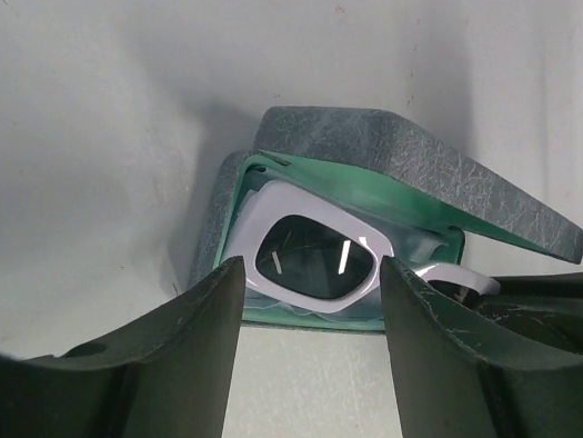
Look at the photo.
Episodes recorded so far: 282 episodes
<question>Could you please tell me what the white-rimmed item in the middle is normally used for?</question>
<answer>Shielding the eyes from sunlight</answer>
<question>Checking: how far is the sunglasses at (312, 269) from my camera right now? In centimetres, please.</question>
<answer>I'd estimate 16.7 centimeters.</answer>
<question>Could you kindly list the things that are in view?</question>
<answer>Sunglasses, an open case, black gripper fingers and a pale surface.</answer>
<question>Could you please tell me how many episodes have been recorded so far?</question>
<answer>282 episodes</answer>
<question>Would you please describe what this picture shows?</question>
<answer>A dark two-fingered gripper is positioned over an open grey case with a green lining, which holds white-framed sunglasses and rests on a pale surface.</answer>
